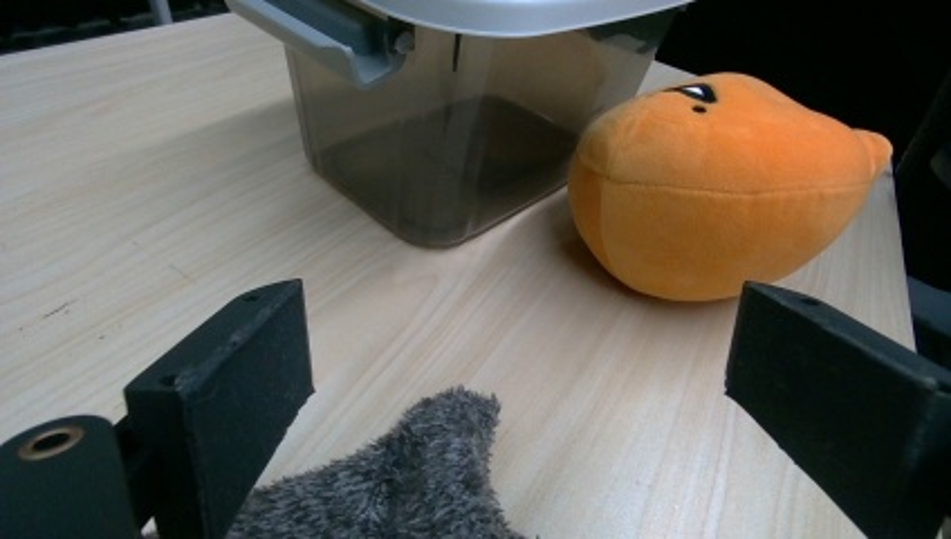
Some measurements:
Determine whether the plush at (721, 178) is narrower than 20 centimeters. Yep
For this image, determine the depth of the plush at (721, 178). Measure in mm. Roughly 196 millimeters from the viewpoint.
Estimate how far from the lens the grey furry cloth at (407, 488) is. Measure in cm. About 14.8 centimeters.
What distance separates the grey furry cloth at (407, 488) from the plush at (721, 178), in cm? Somewhere around 16.5 centimeters.
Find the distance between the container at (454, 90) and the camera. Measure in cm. It's about 19.1 centimeters away.
